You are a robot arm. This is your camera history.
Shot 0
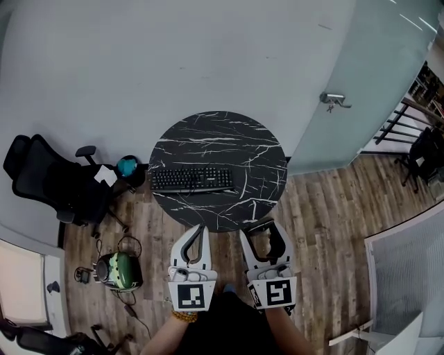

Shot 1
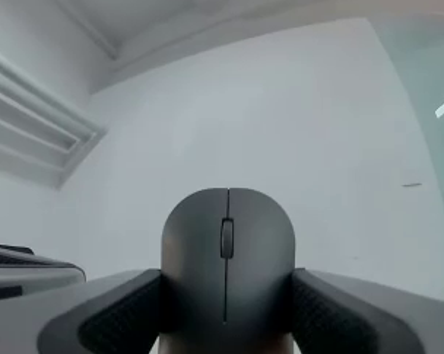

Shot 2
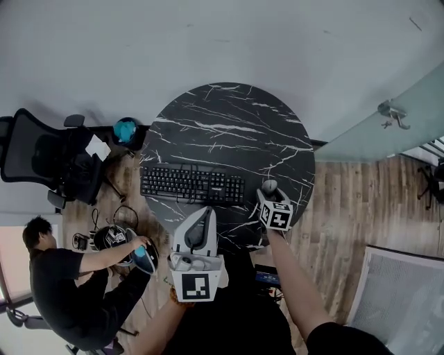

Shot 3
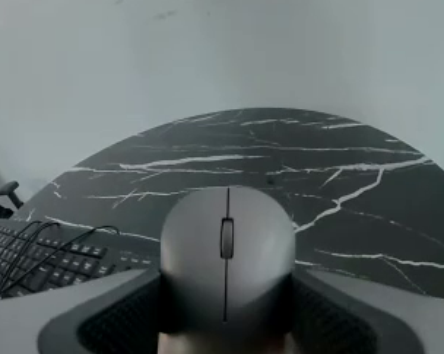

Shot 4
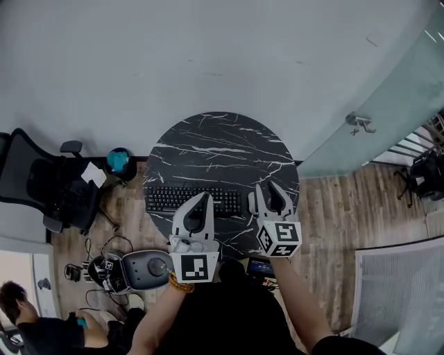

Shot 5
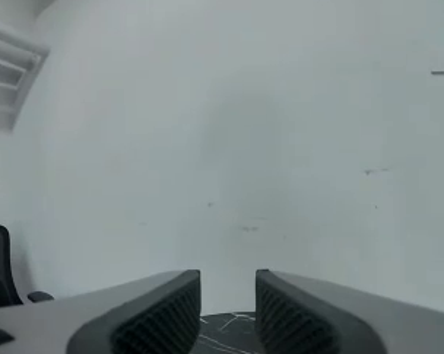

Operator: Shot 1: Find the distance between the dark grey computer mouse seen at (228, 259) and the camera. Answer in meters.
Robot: Looks like 0.10 meters.
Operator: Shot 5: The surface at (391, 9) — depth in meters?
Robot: That's 0.46 meters.
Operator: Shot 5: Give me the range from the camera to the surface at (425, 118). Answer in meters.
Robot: Roughly 0.46 meters from the viewpoint.
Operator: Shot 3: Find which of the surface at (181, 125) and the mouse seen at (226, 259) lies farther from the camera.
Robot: I'd go with the surface at (181, 125).
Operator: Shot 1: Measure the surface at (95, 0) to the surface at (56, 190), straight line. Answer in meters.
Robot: 1.79 meters or so.
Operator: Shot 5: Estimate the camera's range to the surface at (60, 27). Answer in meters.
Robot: Its depth is about 0.97 meters.
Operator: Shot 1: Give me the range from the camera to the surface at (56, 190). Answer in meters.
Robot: 1.57 meters from the camera.
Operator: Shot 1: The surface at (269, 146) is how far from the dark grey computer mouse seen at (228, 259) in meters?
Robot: My estimate is 0.96 meters.
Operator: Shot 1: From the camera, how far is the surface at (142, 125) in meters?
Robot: Estimated at 1.36 meters.
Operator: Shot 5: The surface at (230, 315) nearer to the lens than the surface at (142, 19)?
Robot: Yes.
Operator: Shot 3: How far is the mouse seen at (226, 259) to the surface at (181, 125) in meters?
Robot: Roughly 0.49 meters.
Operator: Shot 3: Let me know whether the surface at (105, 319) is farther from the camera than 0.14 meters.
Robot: No.
